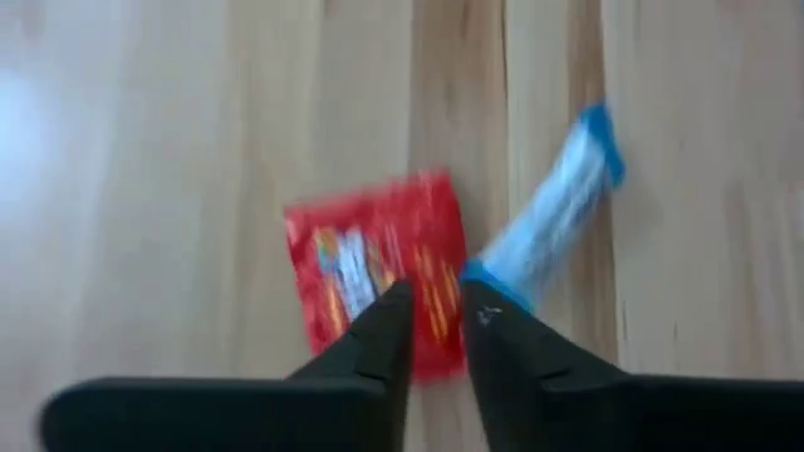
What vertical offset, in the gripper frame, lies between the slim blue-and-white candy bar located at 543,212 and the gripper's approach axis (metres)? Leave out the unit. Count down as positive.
-0.010
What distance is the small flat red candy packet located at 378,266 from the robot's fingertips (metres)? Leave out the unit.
0.054
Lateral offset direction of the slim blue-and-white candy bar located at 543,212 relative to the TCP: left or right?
right
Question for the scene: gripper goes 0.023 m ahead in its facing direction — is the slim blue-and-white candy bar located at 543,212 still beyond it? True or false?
True.
